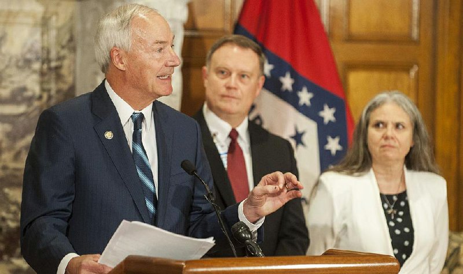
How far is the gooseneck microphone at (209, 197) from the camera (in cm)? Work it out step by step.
Edges: (181, 161), (237, 256)
Actual size across the line of sight ≈ 35.2 cm
Apparent size = √((237 − 181)² + (256 − 161)²) = 110 px
Focal length ≈ 1360 px
Distance from the camera = focal length × actual size ÷ apparent size = 1360 × 35.2 ÷ 110 = 435.2 cm
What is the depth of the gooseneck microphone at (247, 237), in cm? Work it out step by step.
Edges: (236, 222), (261, 257)
Actual size across the line of sight ≈ 13.3 cm
Apparent size = √((261 − 236)² + (257 − 222)²) = 43 px
Distance from the camera = focal length × actual size ÷ apparent size = 1360 × 13.3 ÷ 43 = 420.7 cm
